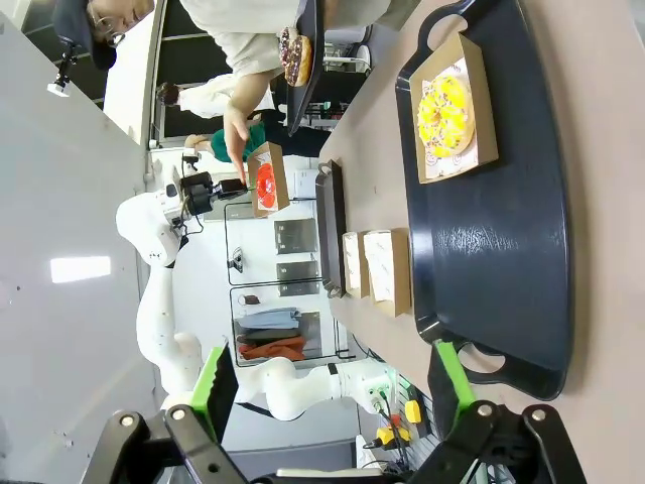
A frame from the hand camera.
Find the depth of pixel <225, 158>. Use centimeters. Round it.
~289 centimeters
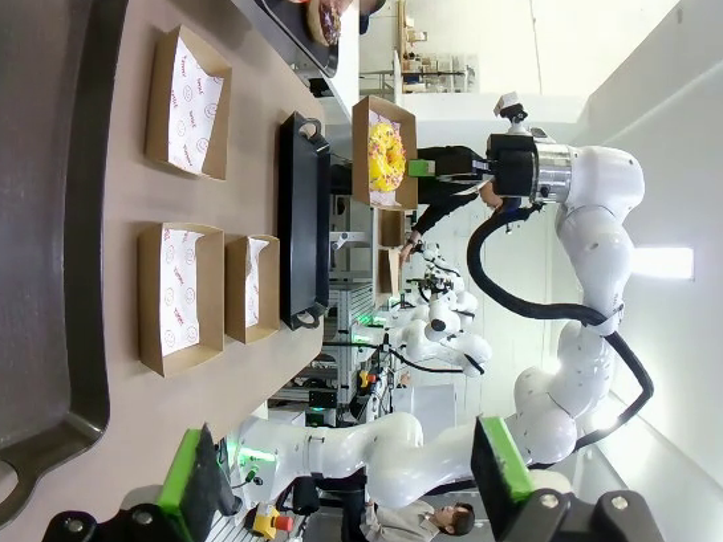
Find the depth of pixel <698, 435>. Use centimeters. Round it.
~204 centimeters
